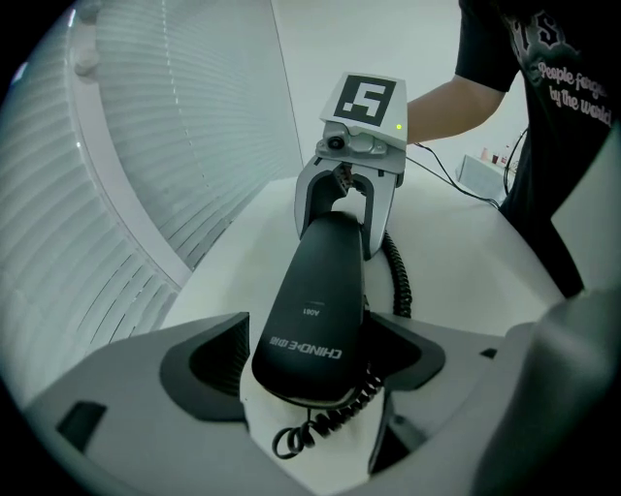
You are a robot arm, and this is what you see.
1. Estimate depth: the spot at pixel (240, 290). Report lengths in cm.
17.1 cm
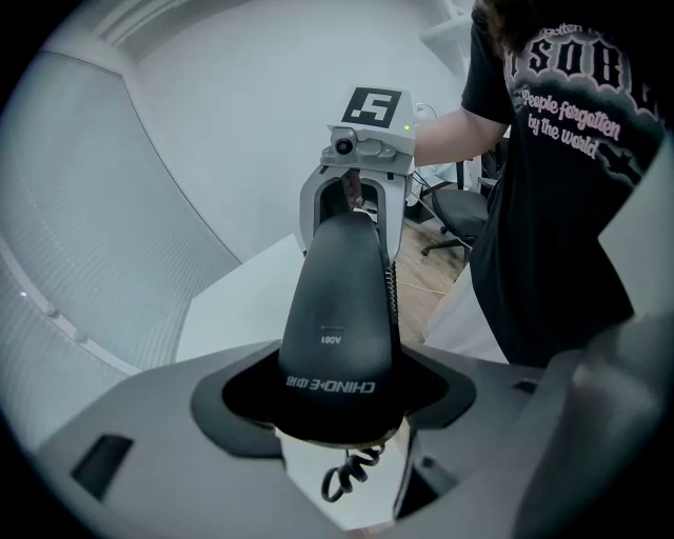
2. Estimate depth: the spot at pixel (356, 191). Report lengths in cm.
19.1 cm
